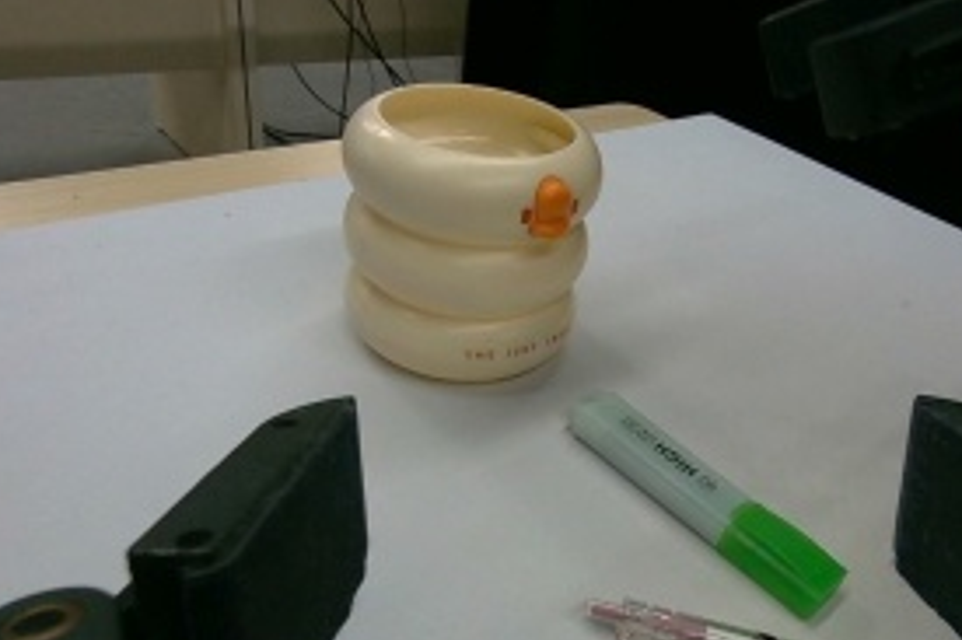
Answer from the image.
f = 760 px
**Would a 5 centimeters slot accommodate the green highlighter at (767, 547) widthwise?**
yes

**So how far away from us is the green highlighter at (767, 547) in this picture? No need to be exact.**
That's 26 centimeters.

**Whats the length of the green highlighter at (767, 547)
No need to be exact.**
Around 12 centimeters long.

